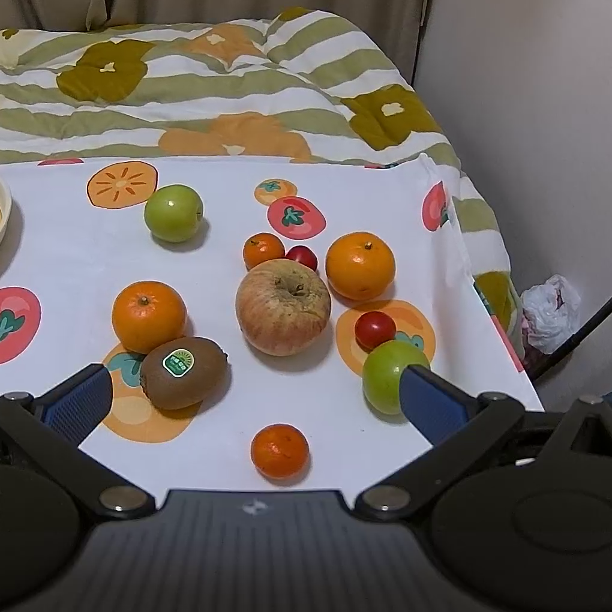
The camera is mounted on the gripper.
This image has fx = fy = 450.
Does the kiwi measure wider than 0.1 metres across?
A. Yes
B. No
B
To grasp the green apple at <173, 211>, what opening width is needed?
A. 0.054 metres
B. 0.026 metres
A
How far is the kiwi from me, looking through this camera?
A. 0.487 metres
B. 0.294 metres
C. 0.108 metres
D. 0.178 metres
B
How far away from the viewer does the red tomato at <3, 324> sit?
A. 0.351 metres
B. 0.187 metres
A
